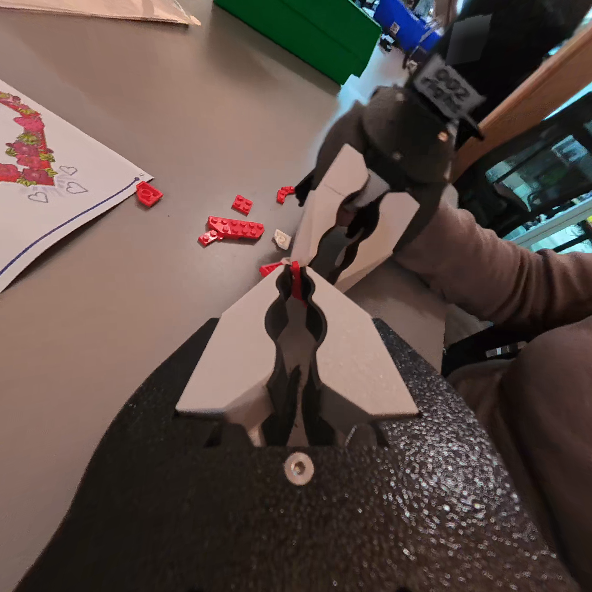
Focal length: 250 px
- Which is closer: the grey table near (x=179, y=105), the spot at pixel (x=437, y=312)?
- the grey table near (x=179, y=105)
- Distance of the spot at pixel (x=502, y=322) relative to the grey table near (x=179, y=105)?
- 48 centimeters
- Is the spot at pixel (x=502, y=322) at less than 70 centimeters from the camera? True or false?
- true
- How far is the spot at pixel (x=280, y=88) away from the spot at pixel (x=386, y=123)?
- 31 centimeters
